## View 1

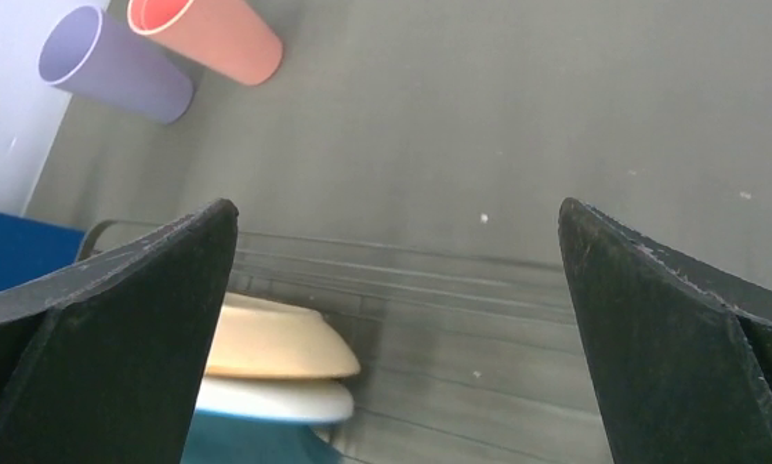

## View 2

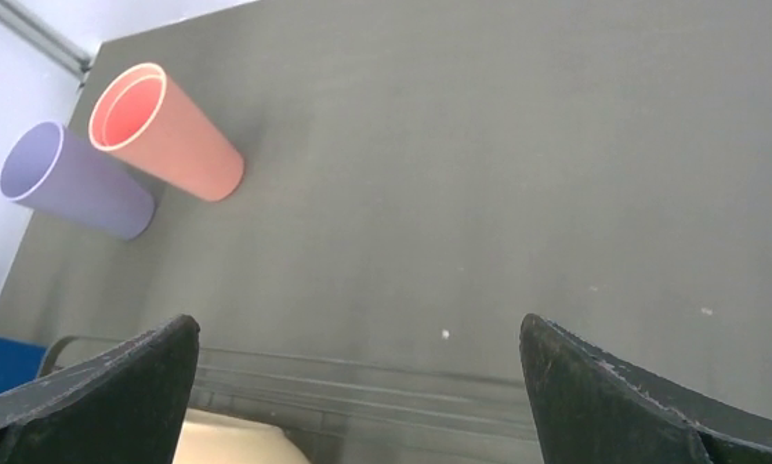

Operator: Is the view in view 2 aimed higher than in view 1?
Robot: Yes
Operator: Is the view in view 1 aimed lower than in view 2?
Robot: Yes
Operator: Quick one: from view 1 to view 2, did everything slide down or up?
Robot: Down
